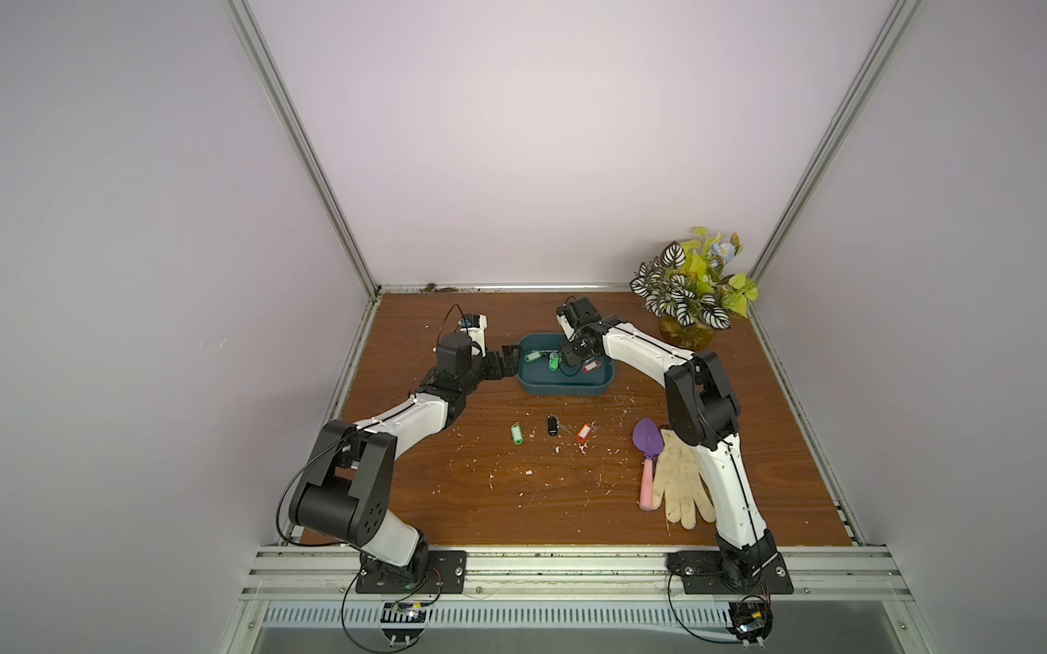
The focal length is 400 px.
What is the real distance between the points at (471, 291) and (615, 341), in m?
0.668
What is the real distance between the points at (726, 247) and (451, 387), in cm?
73.9
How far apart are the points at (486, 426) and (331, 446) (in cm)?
50.5
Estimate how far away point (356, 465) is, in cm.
50.7
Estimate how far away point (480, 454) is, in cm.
90.6
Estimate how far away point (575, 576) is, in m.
0.760
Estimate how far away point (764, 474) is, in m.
0.875
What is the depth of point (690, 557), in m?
0.763
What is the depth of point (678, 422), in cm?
62.0
